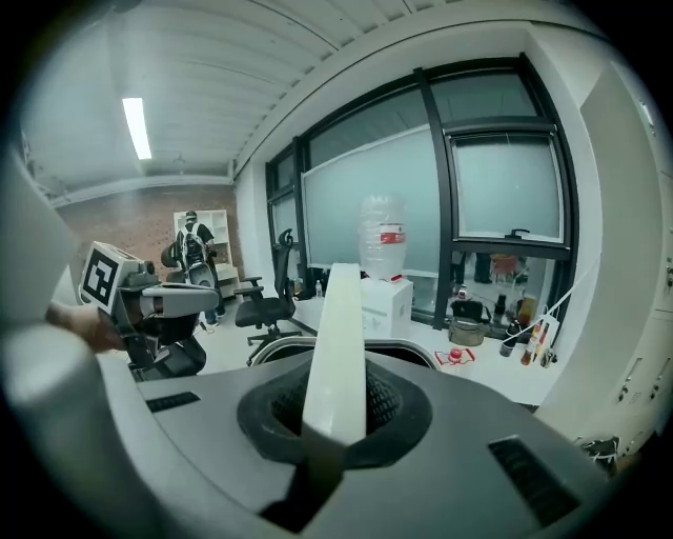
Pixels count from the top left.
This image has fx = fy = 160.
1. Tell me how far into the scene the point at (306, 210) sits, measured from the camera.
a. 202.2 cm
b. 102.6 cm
a
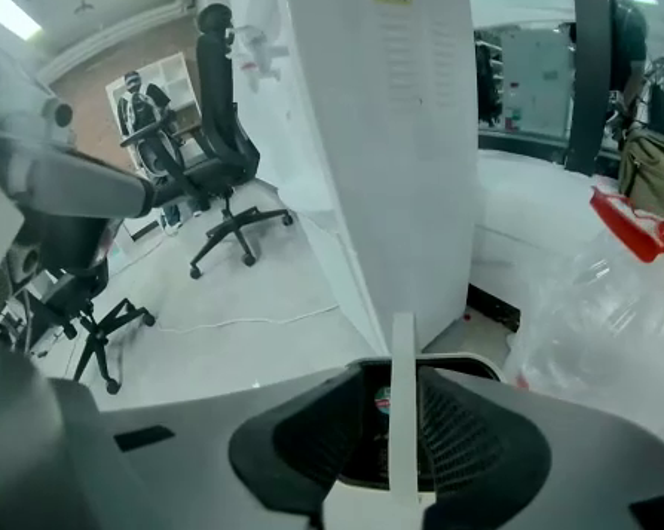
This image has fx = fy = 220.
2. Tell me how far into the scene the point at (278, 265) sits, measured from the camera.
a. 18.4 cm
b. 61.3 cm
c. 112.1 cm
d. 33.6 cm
c
